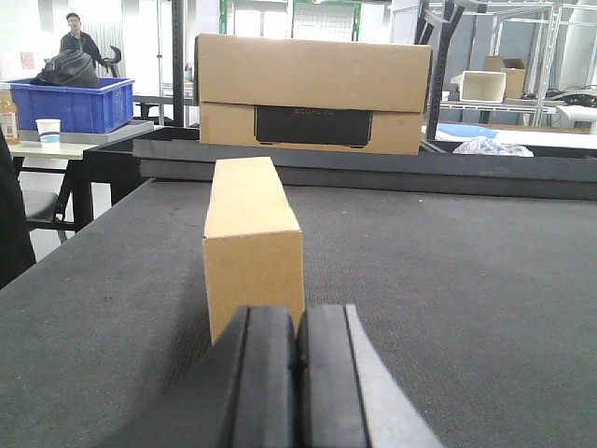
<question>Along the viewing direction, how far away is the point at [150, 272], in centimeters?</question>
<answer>53.3 centimeters</answer>
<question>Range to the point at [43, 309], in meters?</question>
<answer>0.448 meters</answer>
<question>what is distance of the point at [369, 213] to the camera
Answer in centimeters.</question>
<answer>79.3 centimeters</answer>
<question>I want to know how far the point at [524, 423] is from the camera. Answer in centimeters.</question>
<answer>32.9 centimeters</answer>
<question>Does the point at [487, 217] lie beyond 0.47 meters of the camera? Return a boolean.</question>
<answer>true</answer>
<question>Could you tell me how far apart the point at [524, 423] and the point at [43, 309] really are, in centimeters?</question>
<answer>42.5 centimeters</answer>
